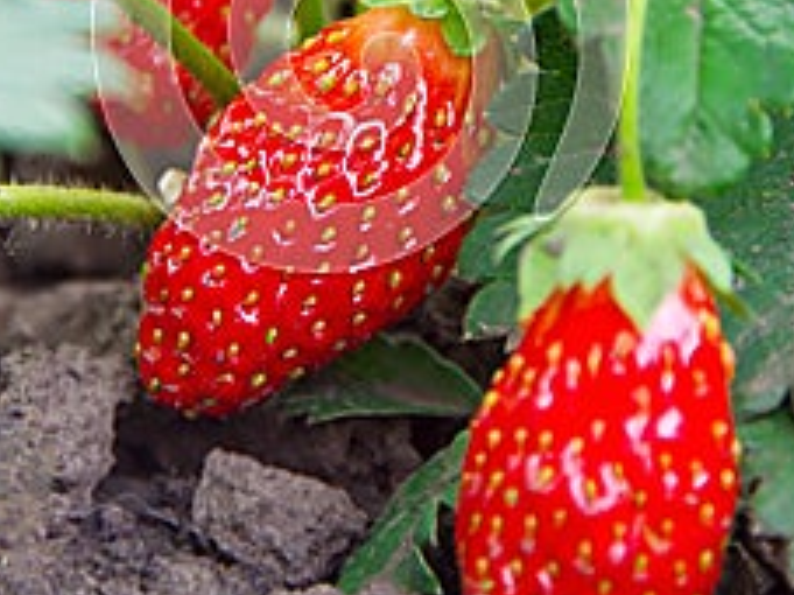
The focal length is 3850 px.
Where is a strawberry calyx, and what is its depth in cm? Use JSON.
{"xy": [624, 253], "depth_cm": 31.1}
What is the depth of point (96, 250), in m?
0.420
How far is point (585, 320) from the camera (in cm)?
31.3
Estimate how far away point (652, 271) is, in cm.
31.1
